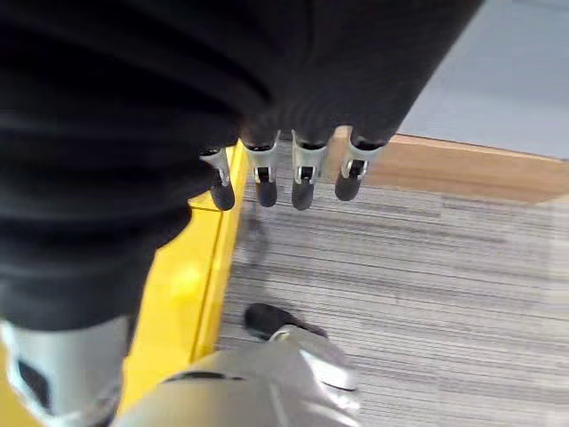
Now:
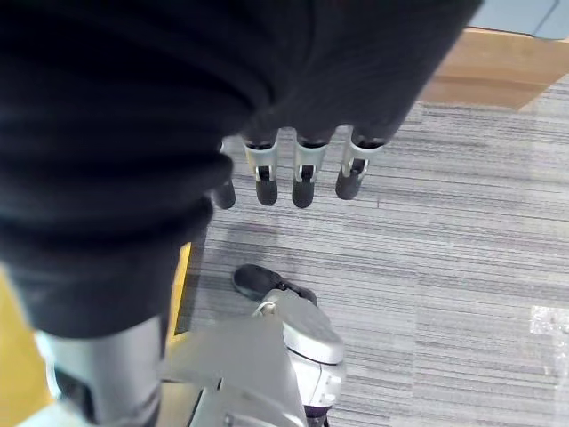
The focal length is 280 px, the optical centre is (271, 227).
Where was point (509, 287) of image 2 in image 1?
[528, 392]
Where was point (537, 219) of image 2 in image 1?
[554, 320]
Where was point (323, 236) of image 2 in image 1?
[339, 334]
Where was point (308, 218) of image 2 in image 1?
[324, 313]
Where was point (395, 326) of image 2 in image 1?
out of view
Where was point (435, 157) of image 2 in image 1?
[454, 251]
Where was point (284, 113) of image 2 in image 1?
on the gripper
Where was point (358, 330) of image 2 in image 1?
out of view
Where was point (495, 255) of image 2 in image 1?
[515, 359]
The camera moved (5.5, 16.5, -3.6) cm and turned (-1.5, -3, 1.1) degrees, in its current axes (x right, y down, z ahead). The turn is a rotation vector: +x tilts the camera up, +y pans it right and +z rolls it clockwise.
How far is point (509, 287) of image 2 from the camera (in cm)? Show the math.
Same point in image 1: (528, 392)
Lens distortion: small
With the camera's turn undone = (528, 392) rotated by (1.5, 3, -1.1) degrees = (555, 385)
Shift in y = 385 - 287 = 98 px
Pixels from centre = 385 - 227 = 158 px
Depth = (focal length * move down - pixels from centre * move ahead) / shift = (280 * 16.5 - 158 * (-3.6)) / 98 = (4620 - (-568.8)) / 98 = 5188.8 / 98 = 52.9 cm
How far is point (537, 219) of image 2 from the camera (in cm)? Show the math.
Same point in image 1: (554, 320)
Lens distortion: small
With the camera's turn undone = (554, 320) rotated by (1.5, 3, -1.1) degrees = (585, 311)
Shift in y = 311 - 219 = 92 px
Pixels from centre = 311 - 227 = 84 px
Depth = (focal length * move down - pixels from centre * move ahead) / shift = (280 * 16.5 - 84 * (-3.6)) / 92 = (4620 - (-302.4)) / 92 = 4922.4 / 92 = 53.5 cm
